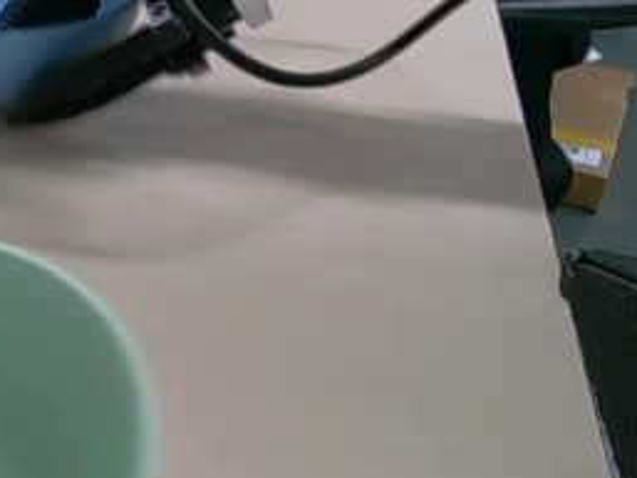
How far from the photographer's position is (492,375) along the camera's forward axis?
0.324 metres

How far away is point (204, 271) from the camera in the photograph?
1.147 feet

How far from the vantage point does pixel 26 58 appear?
15.49 inches

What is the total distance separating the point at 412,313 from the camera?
344mm

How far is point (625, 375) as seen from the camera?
0.098 metres

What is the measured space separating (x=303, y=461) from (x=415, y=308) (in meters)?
0.081

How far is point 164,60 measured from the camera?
0.385m

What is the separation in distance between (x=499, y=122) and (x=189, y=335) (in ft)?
0.631

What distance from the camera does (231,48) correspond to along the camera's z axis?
0.365 metres

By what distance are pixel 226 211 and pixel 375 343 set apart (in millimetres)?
84

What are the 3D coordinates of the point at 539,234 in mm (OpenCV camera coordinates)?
(81, -2, 384)

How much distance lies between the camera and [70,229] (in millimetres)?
359

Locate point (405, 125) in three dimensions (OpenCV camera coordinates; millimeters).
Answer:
(37, -50, 439)

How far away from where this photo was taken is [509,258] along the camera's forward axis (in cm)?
37.2

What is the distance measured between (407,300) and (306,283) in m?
0.035

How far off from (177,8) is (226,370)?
134 mm

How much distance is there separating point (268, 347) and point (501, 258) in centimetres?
10.0

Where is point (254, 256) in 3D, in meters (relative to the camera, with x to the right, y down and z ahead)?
(-0.024, 0.006, 0.359)
